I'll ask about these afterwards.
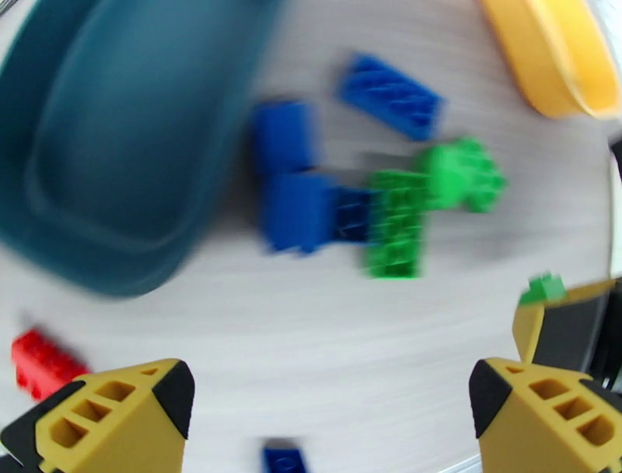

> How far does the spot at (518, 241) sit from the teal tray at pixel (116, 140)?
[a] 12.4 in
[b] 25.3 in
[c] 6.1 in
a
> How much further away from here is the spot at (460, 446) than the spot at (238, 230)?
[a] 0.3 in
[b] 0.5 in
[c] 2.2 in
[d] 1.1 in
c
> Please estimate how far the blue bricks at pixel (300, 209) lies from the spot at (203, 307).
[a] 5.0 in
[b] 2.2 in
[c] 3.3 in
c
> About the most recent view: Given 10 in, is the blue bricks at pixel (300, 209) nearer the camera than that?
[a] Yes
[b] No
a
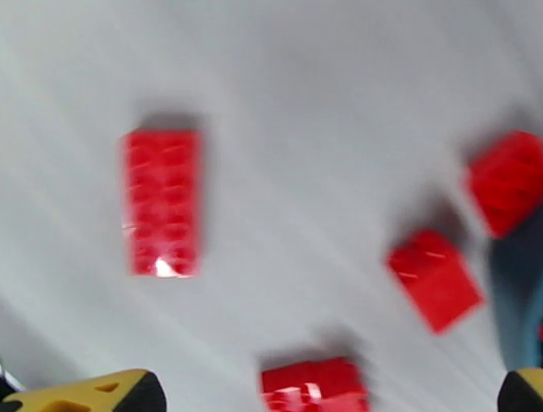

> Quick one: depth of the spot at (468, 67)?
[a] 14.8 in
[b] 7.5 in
b
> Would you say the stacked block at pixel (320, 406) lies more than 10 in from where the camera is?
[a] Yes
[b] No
b
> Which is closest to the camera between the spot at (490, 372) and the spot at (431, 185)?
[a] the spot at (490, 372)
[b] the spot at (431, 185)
b
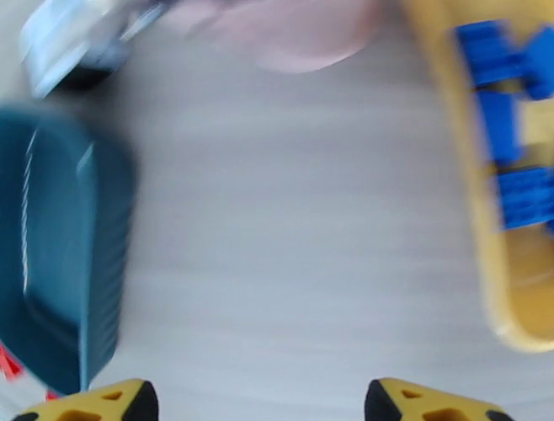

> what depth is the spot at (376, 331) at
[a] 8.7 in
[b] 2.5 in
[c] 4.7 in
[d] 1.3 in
a
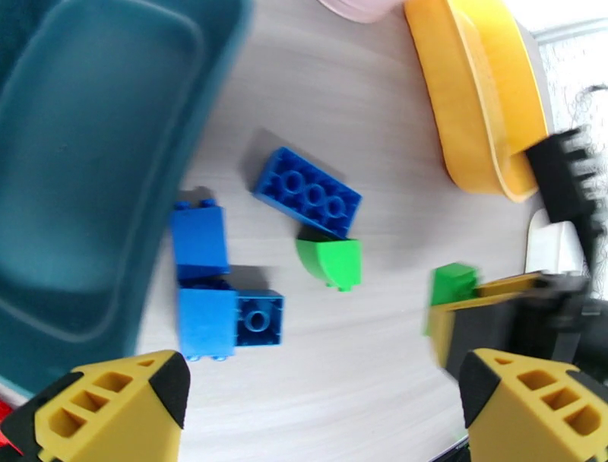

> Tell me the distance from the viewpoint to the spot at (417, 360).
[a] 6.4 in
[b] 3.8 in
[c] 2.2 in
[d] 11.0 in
d
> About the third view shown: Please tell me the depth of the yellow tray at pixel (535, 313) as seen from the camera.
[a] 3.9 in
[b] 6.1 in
b
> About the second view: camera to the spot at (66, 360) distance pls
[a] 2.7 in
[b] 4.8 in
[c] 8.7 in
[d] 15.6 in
c
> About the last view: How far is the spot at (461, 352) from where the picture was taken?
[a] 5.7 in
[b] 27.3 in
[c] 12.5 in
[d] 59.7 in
a
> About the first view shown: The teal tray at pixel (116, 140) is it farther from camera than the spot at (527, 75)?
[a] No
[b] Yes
a
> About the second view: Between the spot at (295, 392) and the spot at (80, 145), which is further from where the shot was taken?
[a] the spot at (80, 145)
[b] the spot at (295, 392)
b
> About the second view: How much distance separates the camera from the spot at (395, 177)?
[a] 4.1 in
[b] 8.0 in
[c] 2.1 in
b
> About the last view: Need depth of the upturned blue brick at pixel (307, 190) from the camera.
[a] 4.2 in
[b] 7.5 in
b
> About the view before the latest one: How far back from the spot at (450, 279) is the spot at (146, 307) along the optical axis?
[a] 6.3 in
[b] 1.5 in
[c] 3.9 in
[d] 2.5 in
d
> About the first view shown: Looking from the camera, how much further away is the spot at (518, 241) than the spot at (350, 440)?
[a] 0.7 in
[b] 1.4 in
b
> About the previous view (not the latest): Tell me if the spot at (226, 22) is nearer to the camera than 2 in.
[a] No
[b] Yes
a
